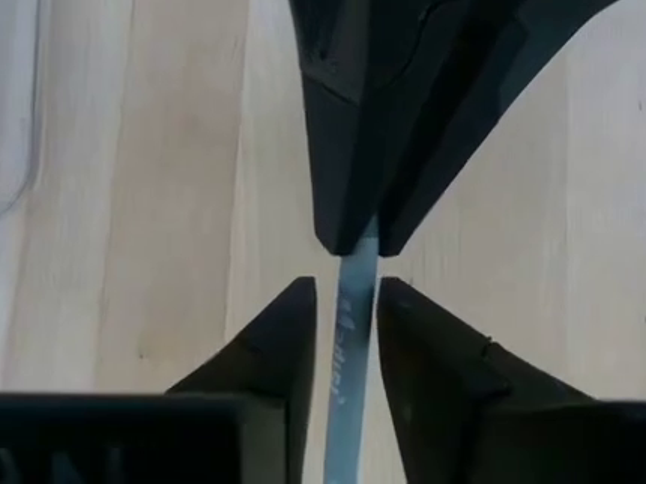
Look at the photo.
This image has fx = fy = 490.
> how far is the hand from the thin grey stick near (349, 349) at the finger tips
Approx. 1.1 centimeters
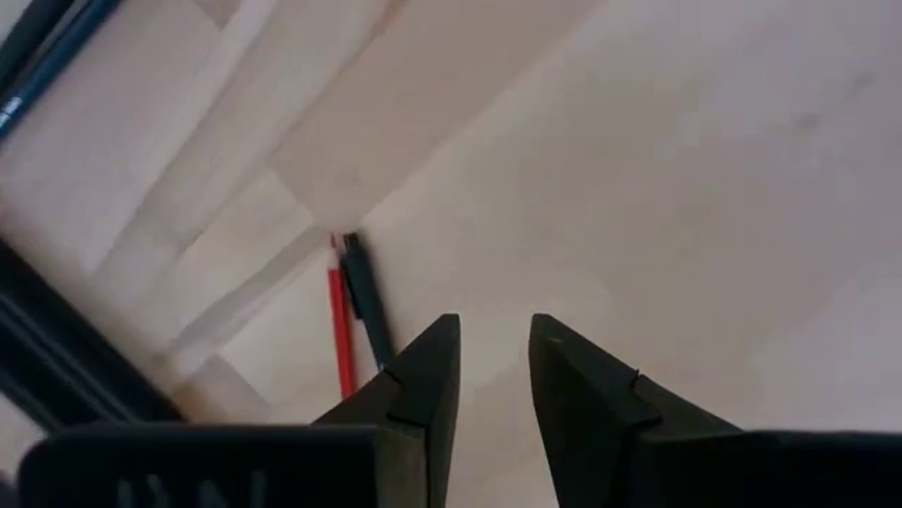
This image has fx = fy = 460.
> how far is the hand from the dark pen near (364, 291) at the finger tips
Approx. 11.1 centimeters
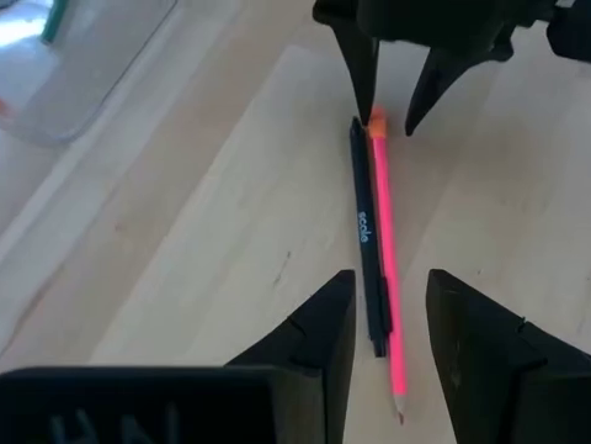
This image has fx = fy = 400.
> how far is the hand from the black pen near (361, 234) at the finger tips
Approx. 12.5 centimeters
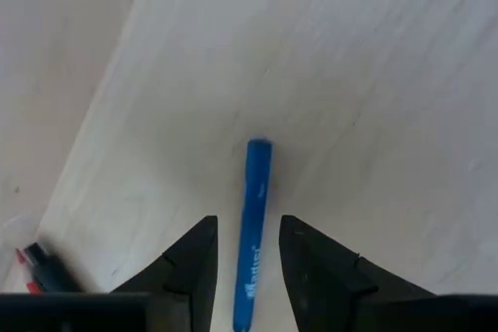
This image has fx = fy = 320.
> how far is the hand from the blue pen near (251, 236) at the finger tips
Approx. 0.4 centimeters
